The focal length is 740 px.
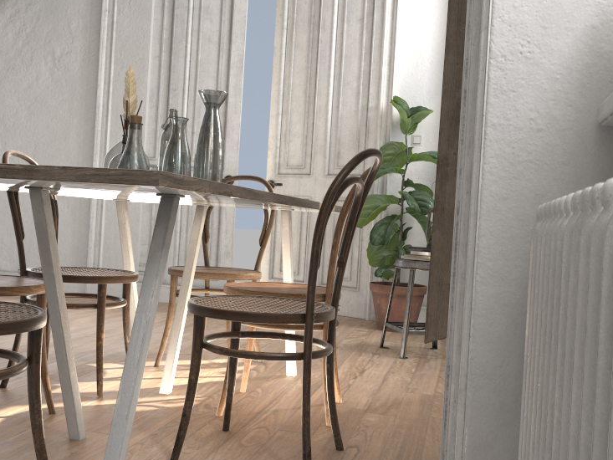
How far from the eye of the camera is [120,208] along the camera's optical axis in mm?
3237

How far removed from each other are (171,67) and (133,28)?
46 centimetres

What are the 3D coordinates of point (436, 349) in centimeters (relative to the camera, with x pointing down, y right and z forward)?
(70, 76, 436)

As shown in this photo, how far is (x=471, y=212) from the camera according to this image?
1449 millimetres

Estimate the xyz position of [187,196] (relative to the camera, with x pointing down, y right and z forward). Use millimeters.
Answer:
(-90, -315, 1962)

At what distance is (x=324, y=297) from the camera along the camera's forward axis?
2.62m

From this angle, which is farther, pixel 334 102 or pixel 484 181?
pixel 334 102

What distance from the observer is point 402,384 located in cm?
333

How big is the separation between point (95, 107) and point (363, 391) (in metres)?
3.83

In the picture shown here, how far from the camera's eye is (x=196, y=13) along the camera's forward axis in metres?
5.85

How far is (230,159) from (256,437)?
11.9ft

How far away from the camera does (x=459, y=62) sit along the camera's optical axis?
205 centimetres

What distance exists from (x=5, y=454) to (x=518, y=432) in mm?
1425

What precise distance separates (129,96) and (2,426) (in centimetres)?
116

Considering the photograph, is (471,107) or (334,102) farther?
(334,102)

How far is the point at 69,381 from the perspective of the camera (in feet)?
7.07

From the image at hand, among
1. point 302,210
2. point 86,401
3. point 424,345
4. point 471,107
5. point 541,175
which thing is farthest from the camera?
point 424,345

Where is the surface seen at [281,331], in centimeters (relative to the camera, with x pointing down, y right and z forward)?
(64, -16, 468)

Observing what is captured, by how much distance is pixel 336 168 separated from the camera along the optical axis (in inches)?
226

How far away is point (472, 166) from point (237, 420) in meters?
1.48

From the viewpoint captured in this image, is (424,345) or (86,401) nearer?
(86,401)

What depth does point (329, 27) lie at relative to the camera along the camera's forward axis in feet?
19.0

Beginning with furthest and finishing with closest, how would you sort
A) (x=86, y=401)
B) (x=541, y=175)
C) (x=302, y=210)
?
(x=302, y=210), (x=86, y=401), (x=541, y=175)
